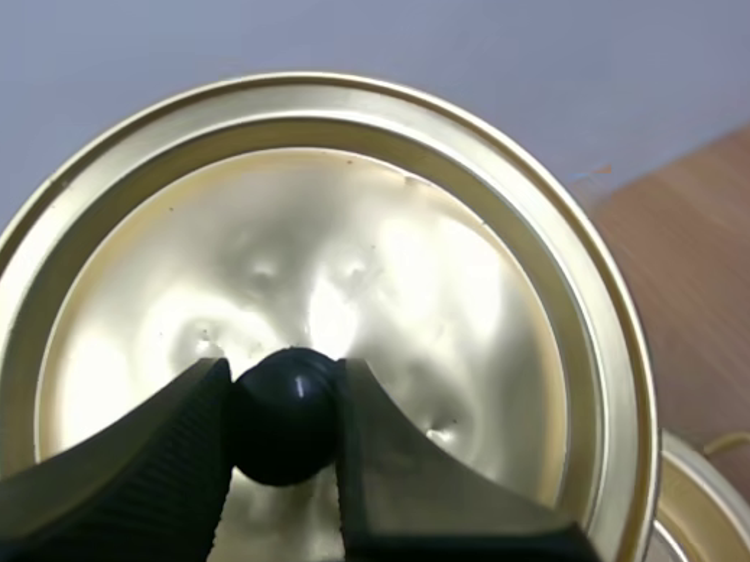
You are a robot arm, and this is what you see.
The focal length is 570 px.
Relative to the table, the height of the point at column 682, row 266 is 0 millimetres.
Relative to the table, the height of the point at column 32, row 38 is 286 millimetres.
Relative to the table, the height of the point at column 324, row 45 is 221 millimetres.
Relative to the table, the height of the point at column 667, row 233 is 0 millimetres.
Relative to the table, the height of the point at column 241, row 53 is 238 millimetres.
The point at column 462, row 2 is 208 millimetres above the table.
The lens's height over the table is 378 millimetres.
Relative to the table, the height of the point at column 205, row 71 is 238 millimetres.
